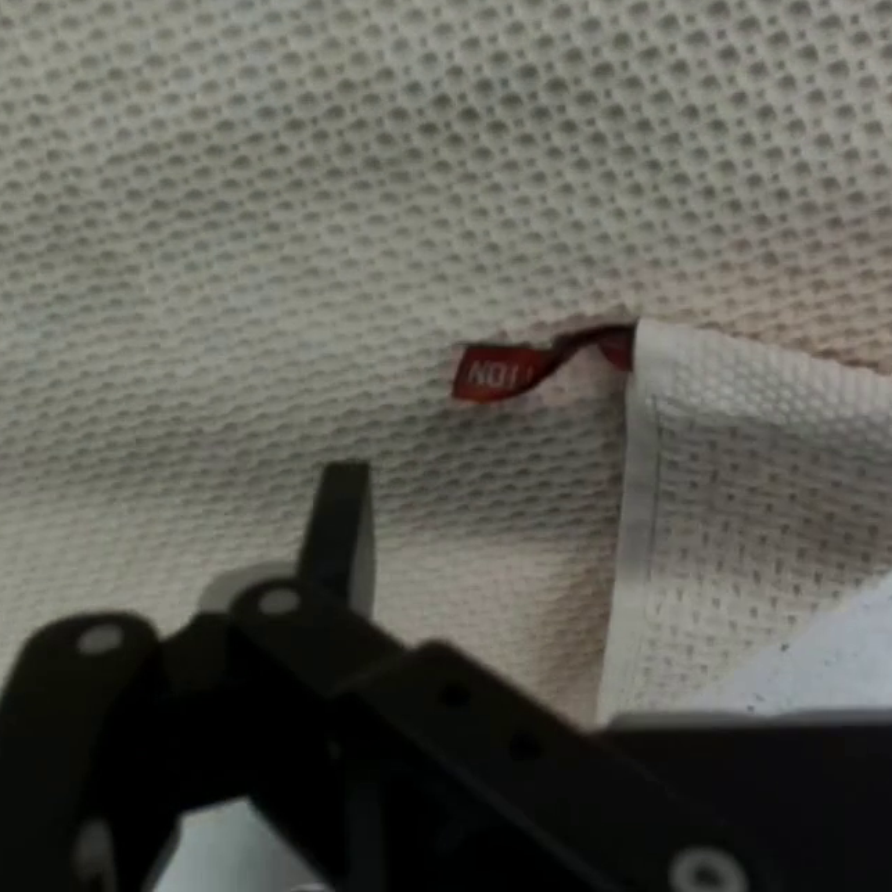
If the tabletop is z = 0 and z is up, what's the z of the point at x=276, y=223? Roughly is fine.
0 centimetres
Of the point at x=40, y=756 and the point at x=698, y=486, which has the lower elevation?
the point at x=698, y=486
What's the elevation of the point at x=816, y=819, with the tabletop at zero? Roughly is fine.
13 centimetres
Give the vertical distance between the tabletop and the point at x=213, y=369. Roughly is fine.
0 centimetres
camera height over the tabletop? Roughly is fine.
19 centimetres
